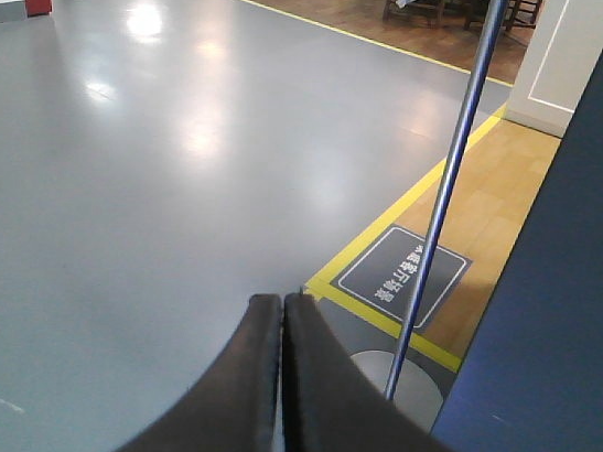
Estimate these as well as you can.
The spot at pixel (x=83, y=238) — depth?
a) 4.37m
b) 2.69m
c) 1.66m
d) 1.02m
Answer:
c
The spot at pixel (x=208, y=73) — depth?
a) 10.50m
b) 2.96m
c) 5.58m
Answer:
b
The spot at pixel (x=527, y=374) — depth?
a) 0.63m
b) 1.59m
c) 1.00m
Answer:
a
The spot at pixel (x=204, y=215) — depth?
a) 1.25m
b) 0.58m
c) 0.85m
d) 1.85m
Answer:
d
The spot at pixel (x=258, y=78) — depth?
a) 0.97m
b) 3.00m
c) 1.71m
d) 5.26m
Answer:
b
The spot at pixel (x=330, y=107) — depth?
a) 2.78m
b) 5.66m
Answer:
a
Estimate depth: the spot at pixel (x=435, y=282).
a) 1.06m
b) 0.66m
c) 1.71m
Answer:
c
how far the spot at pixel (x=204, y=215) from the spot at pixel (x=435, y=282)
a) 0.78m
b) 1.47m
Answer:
a
